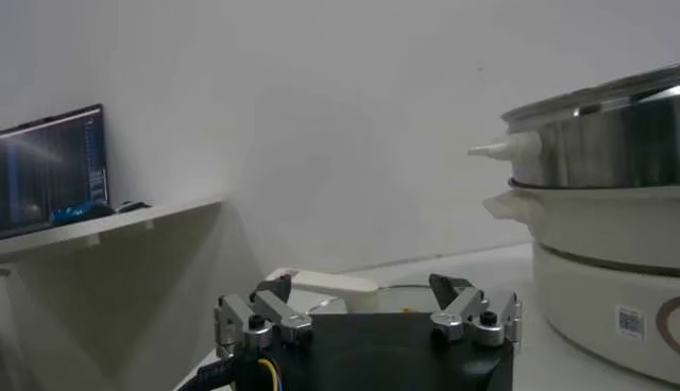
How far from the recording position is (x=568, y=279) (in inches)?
11.28

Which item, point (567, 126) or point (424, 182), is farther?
point (424, 182)

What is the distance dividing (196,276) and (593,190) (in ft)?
2.461

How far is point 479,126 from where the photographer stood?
0.628 m

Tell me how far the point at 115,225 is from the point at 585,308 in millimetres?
532

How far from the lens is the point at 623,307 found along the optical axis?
246 mm

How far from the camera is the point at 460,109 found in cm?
63.0

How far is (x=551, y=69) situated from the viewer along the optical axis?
1.952 feet

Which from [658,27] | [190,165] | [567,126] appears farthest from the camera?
[190,165]

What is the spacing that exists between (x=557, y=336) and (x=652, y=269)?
5.27 inches

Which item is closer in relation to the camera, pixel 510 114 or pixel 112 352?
pixel 510 114

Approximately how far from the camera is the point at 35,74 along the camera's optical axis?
0.791 metres

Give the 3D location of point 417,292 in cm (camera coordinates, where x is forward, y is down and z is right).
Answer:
(52.7, 14.1, 11.1)

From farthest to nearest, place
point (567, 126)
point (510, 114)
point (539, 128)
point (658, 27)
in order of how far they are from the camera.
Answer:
point (658, 27), point (510, 114), point (539, 128), point (567, 126)

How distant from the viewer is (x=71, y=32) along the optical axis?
76.0cm

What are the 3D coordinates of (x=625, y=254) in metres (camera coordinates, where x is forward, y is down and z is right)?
(0.243, 0.039, 0.199)

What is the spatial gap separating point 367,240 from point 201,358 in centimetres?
48.0

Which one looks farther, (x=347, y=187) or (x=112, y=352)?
(x=112, y=352)

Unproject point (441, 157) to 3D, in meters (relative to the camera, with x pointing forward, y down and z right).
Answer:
(0.647, -0.076, 0.181)

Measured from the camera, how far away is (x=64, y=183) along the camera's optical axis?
79.0 cm

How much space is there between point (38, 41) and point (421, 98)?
2.813 feet

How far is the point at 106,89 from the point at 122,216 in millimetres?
439

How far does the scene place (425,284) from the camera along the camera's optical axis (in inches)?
21.76
